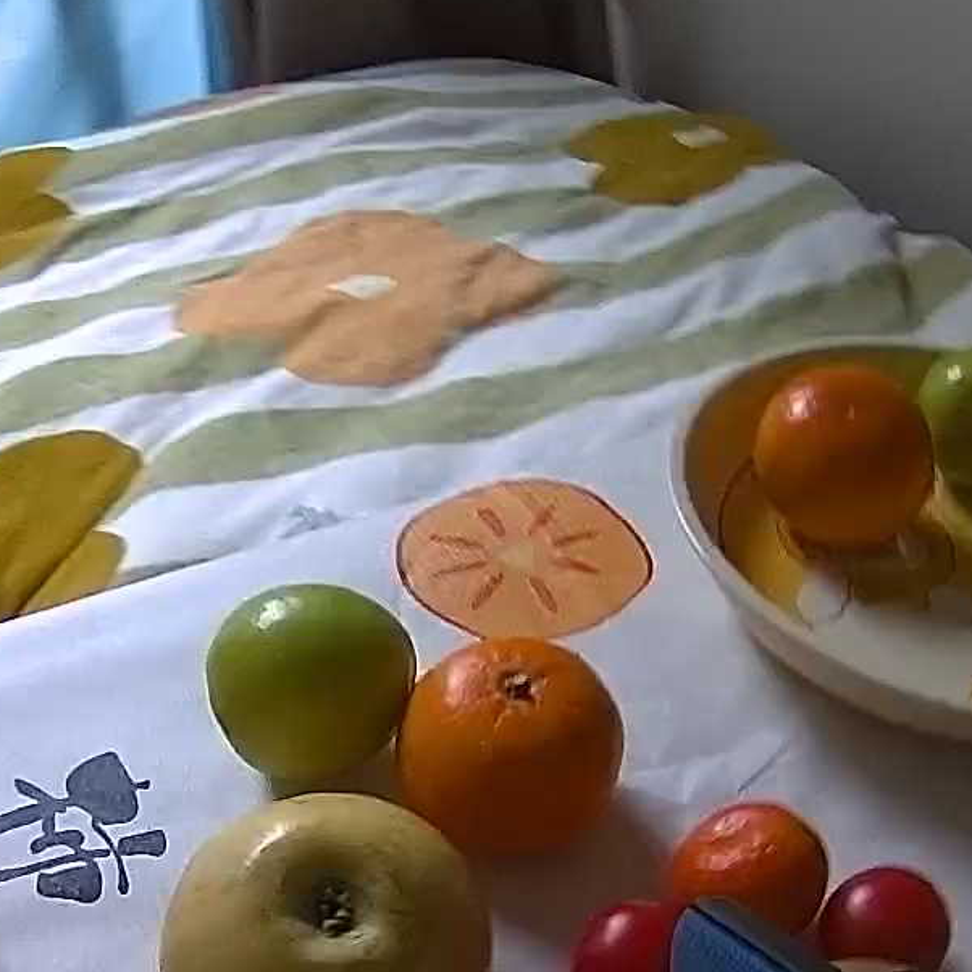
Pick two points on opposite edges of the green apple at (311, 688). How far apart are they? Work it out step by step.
Actual span ≈ 5.5 cm
Edges: (206, 696), (416, 682)
Span in the image = √((416 − 206)² + (696 − 682)²) = 210 px
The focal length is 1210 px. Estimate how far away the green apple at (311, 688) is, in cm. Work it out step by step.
Distance from the camera = focal length × actual span ÷ span in the image = 1210 × 5.5 ÷ 210 = 31.7 cm
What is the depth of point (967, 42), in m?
0.929
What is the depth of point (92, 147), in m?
1.184
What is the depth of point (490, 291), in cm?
91.6
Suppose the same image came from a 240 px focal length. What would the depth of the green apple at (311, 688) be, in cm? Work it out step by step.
Distance from the camera = focal length × actual span ÷ span in the image = 240 × 5.5 ÷ 210 = 6.3 cm
